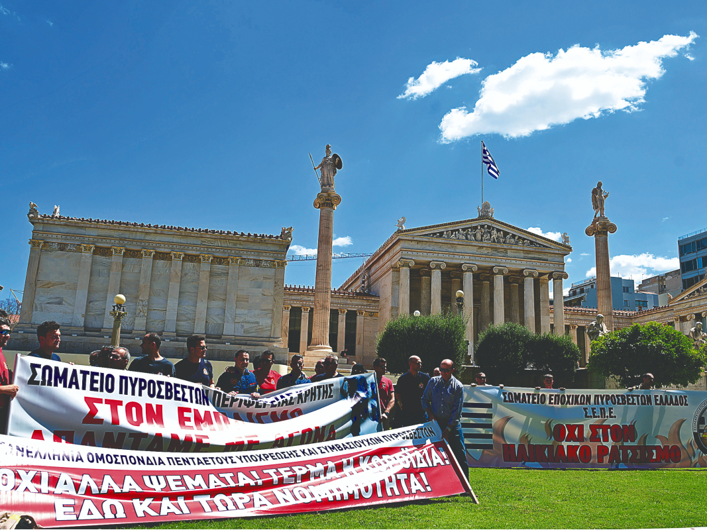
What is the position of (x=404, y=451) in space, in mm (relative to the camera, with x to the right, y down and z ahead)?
(712, 2597, 7534)

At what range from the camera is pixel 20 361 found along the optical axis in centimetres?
603

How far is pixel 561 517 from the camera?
23.0 feet

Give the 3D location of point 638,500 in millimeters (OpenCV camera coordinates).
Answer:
(4247, 3512, 8023)

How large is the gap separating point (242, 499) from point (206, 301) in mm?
25574

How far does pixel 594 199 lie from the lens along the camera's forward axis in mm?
43221

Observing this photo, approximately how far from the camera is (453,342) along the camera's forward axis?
97.1 ft

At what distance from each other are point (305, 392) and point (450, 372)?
2293 mm

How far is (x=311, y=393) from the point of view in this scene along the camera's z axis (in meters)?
8.34

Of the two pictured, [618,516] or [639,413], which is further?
[639,413]

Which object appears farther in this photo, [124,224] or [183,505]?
[124,224]

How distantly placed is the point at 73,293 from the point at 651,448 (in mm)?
28562

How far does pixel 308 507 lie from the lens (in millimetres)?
6390

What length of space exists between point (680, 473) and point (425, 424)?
628cm

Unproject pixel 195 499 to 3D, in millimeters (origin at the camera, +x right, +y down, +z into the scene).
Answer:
(-1712, 2554, 5913)

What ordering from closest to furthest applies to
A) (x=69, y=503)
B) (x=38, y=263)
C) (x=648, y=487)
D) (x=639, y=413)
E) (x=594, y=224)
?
(x=69, y=503), (x=648, y=487), (x=639, y=413), (x=38, y=263), (x=594, y=224)

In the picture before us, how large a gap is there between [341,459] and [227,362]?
21426mm

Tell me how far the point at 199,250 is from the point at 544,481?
83.2 ft

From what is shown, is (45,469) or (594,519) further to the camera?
(594,519)

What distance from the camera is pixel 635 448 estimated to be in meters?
11.2

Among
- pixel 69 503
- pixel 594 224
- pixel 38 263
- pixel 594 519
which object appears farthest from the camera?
pixel 594 224

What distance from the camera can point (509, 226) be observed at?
4686 centimetres

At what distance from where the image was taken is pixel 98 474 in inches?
223
